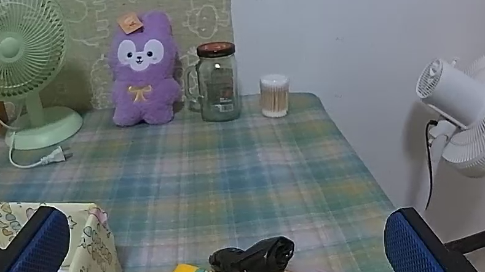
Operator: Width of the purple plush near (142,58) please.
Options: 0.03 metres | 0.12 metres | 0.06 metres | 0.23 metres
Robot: 0.12 metres
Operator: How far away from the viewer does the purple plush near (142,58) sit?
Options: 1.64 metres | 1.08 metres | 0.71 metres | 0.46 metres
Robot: 0.71 metres
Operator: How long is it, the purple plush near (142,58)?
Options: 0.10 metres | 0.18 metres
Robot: 0.18 metres
